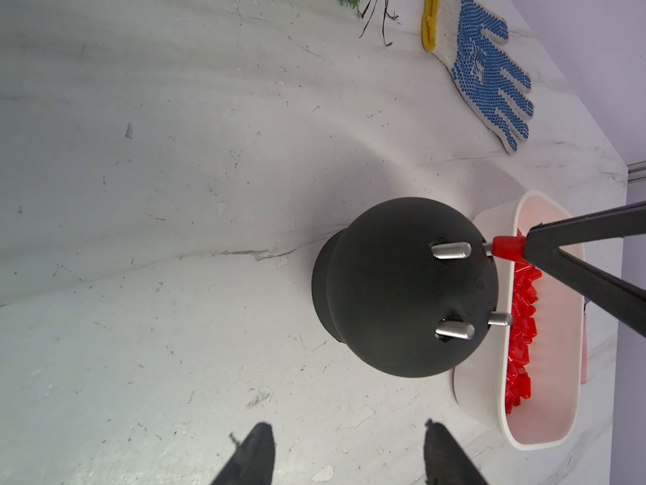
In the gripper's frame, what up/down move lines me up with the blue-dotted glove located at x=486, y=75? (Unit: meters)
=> It's 0.117 m up.
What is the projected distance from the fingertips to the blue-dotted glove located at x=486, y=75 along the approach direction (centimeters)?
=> Roughly 38.2 cm.
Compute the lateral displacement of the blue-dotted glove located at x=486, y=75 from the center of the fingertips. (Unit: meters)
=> Something like 0.167 m right.
